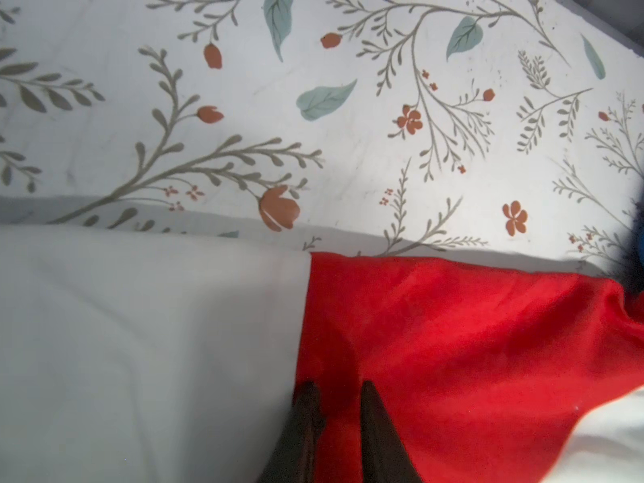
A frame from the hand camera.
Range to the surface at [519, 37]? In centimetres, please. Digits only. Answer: 15.2
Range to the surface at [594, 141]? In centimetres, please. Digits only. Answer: 15.4
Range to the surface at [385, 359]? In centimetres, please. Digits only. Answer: 10.2
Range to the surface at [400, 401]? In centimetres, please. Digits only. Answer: 10.1
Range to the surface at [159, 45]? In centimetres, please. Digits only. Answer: 10.7
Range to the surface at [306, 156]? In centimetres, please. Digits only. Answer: 11.3
